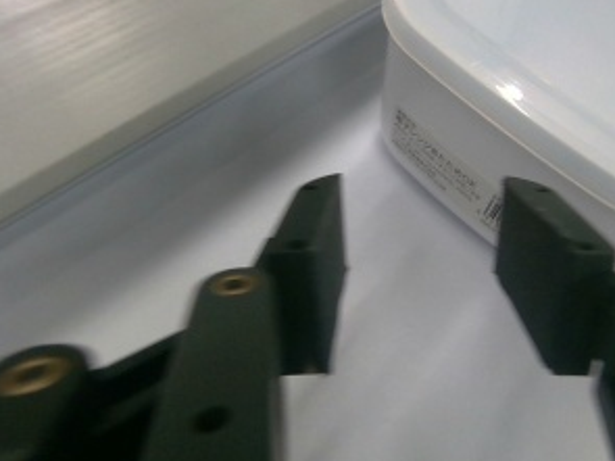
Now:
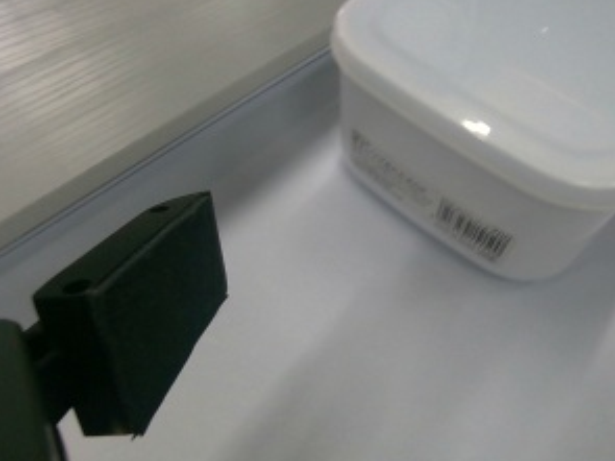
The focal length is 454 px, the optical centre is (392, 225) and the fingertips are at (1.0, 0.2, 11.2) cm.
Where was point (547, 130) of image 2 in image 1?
out of view
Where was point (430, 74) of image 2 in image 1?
[496, 52]
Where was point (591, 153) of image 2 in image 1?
out of view
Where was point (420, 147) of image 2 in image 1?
[475, 135]
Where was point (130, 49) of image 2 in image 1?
out of view
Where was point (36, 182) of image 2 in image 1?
[49, 145]
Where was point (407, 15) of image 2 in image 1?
out of view
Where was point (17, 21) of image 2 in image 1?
out of view
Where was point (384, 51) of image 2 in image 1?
[444, 20]
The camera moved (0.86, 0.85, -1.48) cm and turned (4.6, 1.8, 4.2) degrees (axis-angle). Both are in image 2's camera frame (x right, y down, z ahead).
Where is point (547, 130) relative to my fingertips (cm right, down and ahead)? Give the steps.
In image 1: out of view, so can't triangulate
Estimated depth ≈ 12.9 cm
Right of the camera = (x - centre x) × depth / focal length = (547 - 392) × 12.9 / 454 = 4.4 cm
Down from the camera = (y - centre y) × depth / focal length = (130 - 225) × 12.9 / 454 = -2.7 cm
Offset = (right, down, depth) - fingertips = (4.4, -2.7, 12.9) - (1.0, 0.2, 11.2) = (3.4, -2.9, 1.7) cm
Between the fingers? no
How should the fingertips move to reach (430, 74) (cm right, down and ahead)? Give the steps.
In image 1: (496, 52)
Lens distortion: small
With the camera's turn undone = (496, 52) rotated by (-4.6, -1.8, -4.2) degrees = (467, 87)
Disparity in x = 467 - 430 = 37 px
Pixels from centre = 467 - 392 = 75 px
Depth = (focal length × move right - pixels from centre × move ahead) / disparity = (454 × 0.86 - 75 × (-1.48)) / 37 = (390.44 - (-111)) / 37 = 501.44 / 37 = 13.6 cm
Right of the camera = (x - centre x) × depth / focal length = (430 - 392) × 13.6 / 454 = 1.1 cm
Down from the camera = (y - centre y) × depth / focal length = (74 - 225) × 13.6 / 454 = -4.5 cm
Offset = (right, down, depth) - fingertips = (1.1, -4.5, 13.6) - (1.0, 0.2, 11.2) = (0.1, -4.7, 2.4) cm
Between the fingers? no
